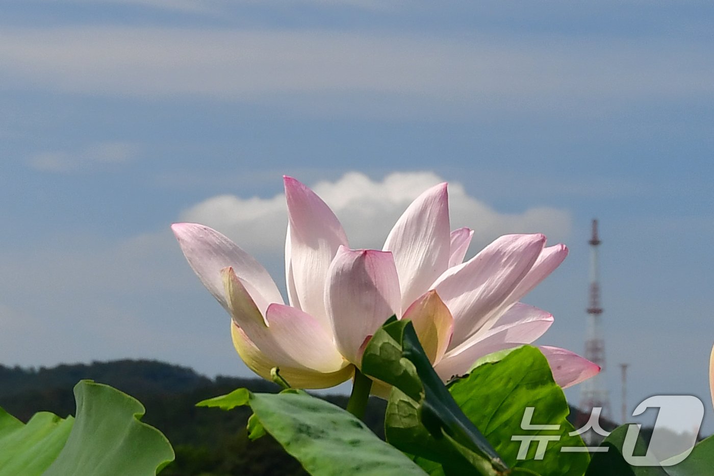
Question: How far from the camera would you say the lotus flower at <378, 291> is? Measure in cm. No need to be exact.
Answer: 69cm.

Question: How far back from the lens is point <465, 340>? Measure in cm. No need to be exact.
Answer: 73cm.

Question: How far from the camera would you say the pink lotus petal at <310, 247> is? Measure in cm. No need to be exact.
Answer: 73cm.

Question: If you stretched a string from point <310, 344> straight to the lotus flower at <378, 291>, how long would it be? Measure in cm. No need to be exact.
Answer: 6cm.

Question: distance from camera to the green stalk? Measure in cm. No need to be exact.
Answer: 71cm.

